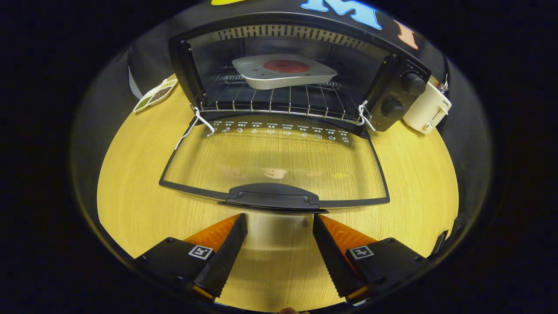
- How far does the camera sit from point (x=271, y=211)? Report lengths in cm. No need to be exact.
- ~15 cm
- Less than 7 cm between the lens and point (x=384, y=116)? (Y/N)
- N
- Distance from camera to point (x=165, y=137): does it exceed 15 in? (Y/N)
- N
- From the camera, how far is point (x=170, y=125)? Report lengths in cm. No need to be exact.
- ~21 cm
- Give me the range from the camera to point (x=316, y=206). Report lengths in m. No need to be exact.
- ~0.13 m
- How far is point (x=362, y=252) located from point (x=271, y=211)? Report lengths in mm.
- ~111 mm
